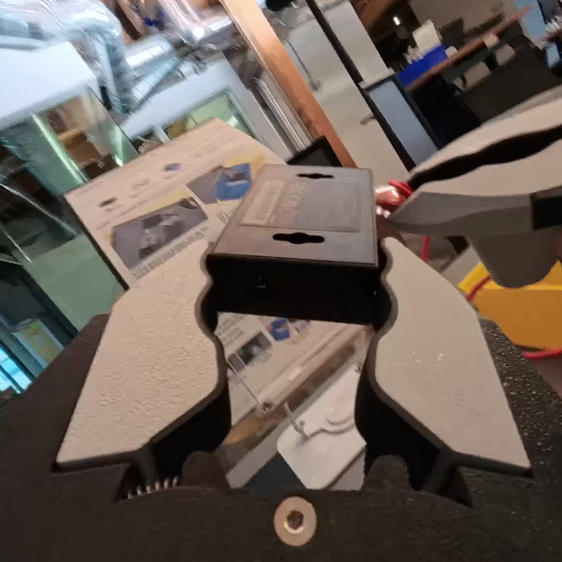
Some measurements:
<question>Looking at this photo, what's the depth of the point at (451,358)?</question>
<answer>0.079 m</answer>
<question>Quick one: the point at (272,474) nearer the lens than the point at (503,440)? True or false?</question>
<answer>false</answer>
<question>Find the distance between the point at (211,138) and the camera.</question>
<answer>0.607 m</answer>
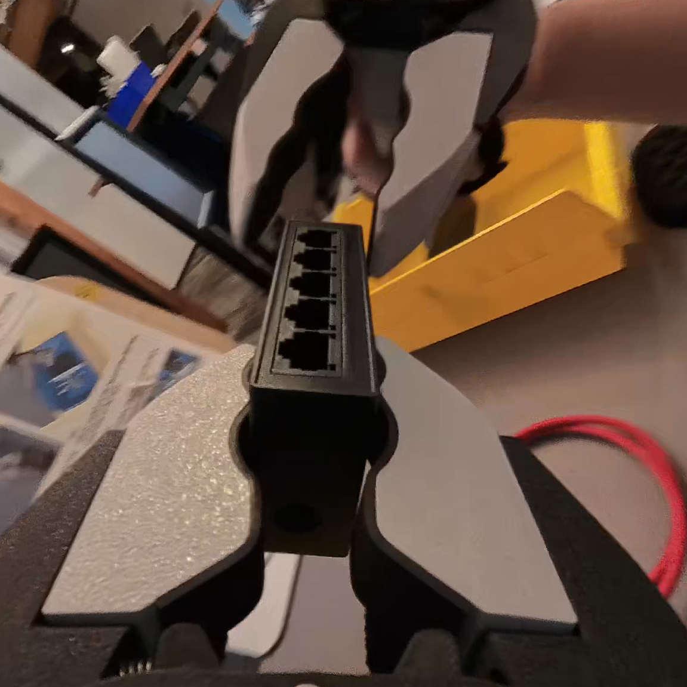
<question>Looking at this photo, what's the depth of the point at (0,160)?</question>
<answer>4.594 m</answer>
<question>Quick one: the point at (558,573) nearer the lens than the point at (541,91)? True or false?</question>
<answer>true</answer>
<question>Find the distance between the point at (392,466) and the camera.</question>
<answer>0.085 m</answer>
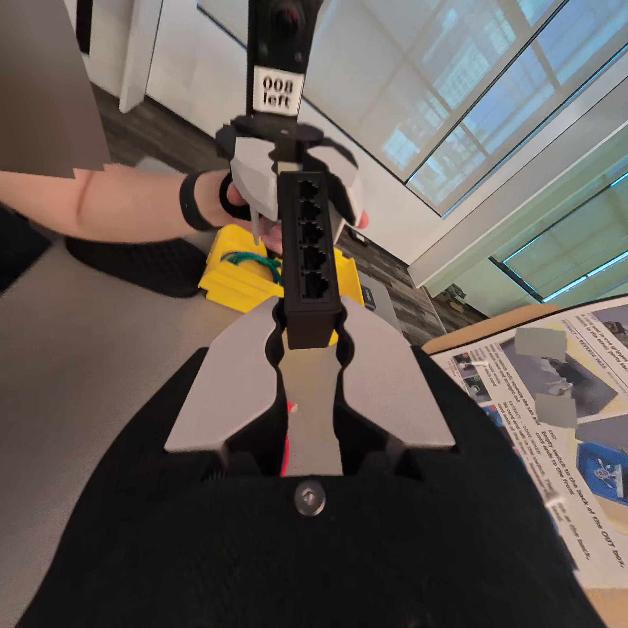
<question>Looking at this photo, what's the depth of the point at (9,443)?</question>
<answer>0.230 m</answer>
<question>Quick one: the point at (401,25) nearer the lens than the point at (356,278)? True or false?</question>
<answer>false</answer>
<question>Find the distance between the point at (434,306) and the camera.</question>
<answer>3.513 m</answer>
